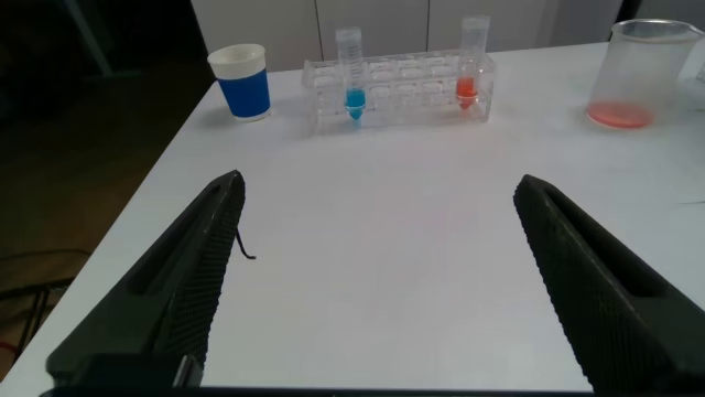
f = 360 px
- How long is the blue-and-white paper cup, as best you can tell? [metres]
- about 0.105 meters
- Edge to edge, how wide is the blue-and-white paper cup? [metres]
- about 0.063 meters
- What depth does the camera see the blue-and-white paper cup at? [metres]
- about 0.467 meters
